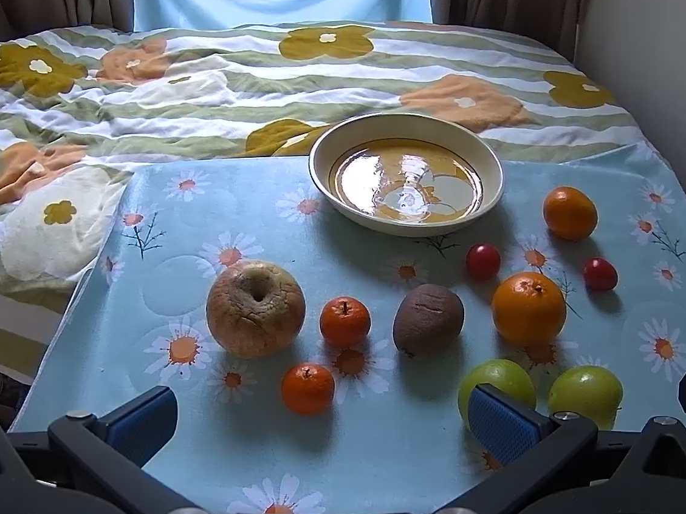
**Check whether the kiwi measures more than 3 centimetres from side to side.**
yes

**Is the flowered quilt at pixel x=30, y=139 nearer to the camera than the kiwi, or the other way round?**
kiwi

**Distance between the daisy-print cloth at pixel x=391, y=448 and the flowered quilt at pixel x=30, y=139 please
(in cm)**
111

